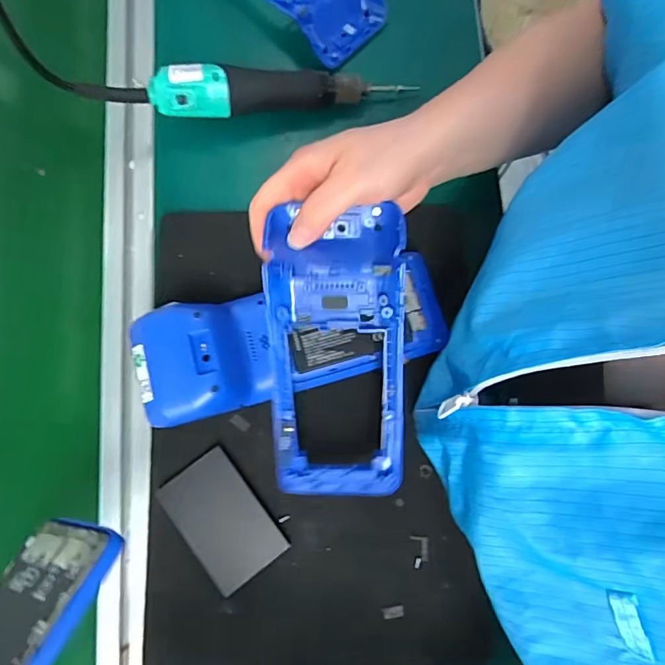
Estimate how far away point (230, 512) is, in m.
0.358
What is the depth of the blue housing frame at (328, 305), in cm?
31.4
